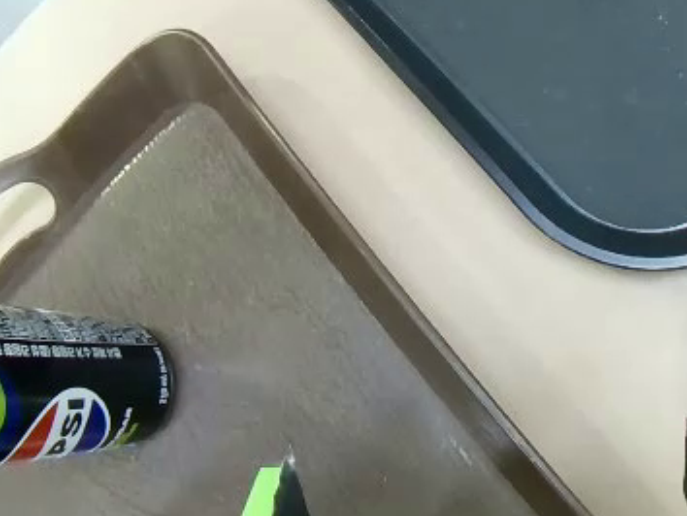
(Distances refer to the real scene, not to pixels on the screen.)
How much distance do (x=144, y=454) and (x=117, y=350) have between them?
6.1cm

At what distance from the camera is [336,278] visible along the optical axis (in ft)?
0.851

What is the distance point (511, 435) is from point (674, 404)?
0.058 metres

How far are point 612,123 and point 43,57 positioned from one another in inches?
10.58

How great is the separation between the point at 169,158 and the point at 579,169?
16.5 cm

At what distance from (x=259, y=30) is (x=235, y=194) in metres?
0.071

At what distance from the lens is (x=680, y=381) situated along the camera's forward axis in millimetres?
219

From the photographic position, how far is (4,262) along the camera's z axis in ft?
1.029

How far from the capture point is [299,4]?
0.279m

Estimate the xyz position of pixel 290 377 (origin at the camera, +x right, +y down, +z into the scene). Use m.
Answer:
(-0.021, 0.044, 0.261)

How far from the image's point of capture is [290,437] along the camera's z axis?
25.9 cm

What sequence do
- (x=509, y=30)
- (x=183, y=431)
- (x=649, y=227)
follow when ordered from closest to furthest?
(x=649, y=227), (x=509, y=30), (x=183, y=431)

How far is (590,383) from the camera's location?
22.9 cm

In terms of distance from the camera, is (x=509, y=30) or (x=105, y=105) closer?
(x=509, y=30)

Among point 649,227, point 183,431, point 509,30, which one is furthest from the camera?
point 183,431

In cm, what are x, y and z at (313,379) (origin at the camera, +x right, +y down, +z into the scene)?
(-1.2, 4.5, 25.8)

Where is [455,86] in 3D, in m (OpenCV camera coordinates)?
(0.040, -0.063, 0.251)

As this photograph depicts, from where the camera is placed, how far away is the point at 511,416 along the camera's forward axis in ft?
0.777

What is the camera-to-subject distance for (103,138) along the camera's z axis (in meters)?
0.291

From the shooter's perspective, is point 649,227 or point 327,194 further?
point 327,194

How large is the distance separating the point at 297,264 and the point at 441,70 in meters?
0.090

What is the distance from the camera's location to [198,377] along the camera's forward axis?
0.897 feet
